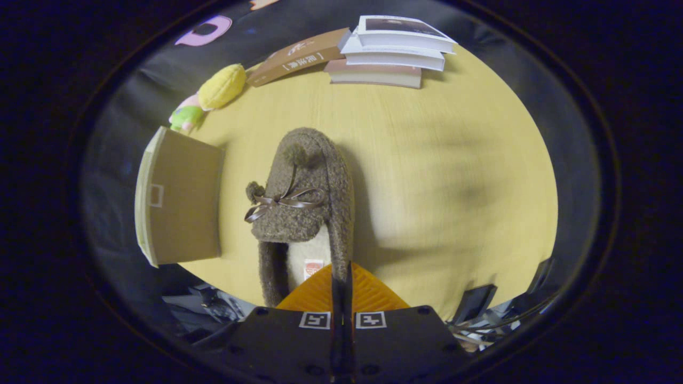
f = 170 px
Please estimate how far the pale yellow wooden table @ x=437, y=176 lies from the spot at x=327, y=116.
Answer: 20.1 cm.
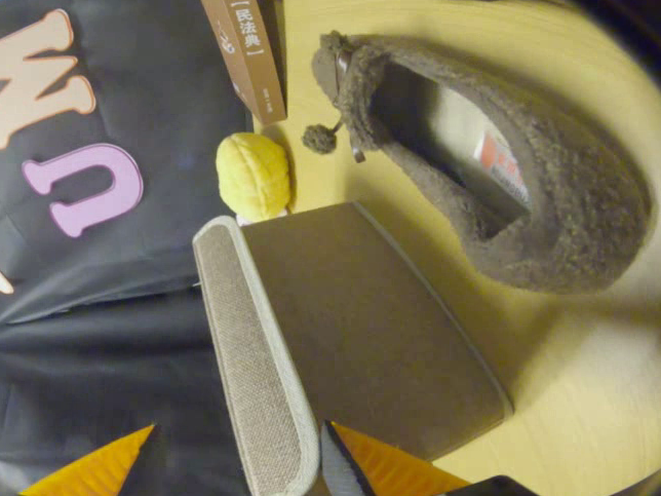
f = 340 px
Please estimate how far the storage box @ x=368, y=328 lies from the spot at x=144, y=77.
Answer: 82.0 cm.
